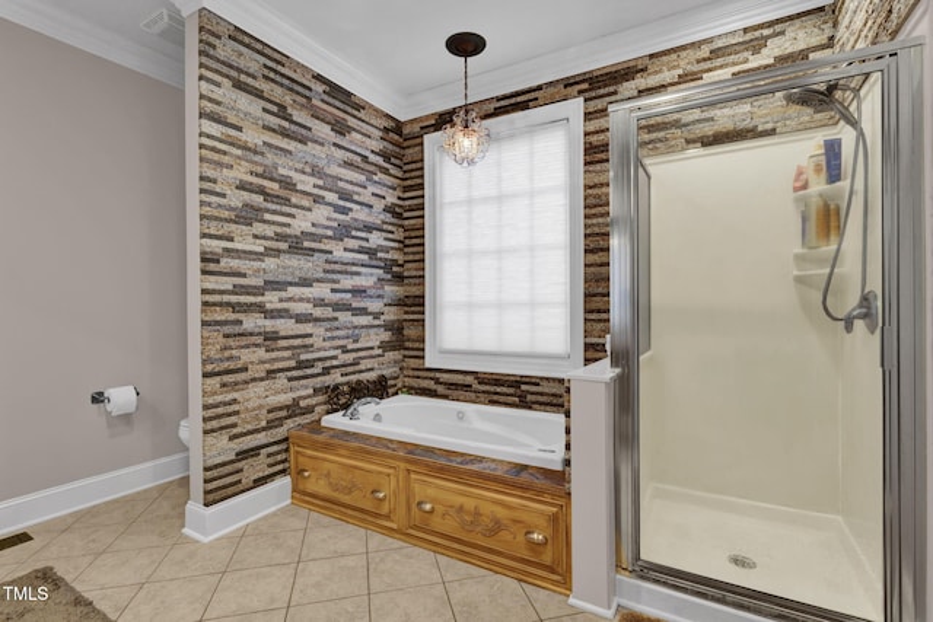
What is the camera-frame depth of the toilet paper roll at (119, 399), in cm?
266.7
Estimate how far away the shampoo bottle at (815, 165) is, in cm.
168.8
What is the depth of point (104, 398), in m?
2.643
